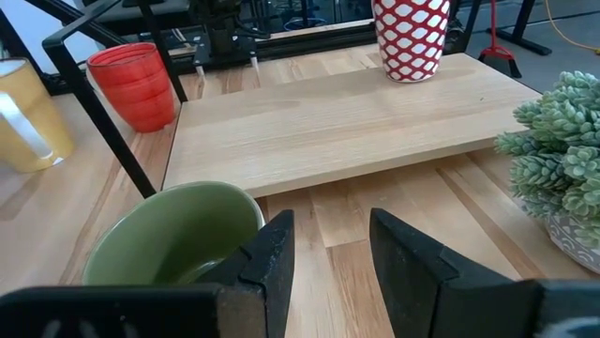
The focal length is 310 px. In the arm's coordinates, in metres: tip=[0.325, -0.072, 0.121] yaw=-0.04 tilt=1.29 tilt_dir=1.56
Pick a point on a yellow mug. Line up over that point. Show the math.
Yellow mug: pixel (36, 144)
Where the gripper would land: below the image
Gap right in the image ≈ -0.337 m
Gap up in the image ≈ 0.225 m
Image right, in the arm's axes = (cos(yaw), sin(yaw)) = (cos(-0.04), sin(-0.04)) = (0.999, -0.040)
Image up, in the arm's axes = (-sin(yaw), cos(yaw)) = (0.040, 0.999)
Move = gap right * image right + gap up * image up = -0.337 * (0.999, -0.040) + 0.225 * (0.040, 0.999) = (-0.328, 0.238) m
Goal = tip + move = (0.325, -0.072) + (-0.328, 0.238) = (-0.003, 0.166) m
Length of the move = sqrt((-0.328)^2 + 0.238^2) = 0.405 m
Already lined up (within 0.02 m)? 0.405 >= 0.02, so no
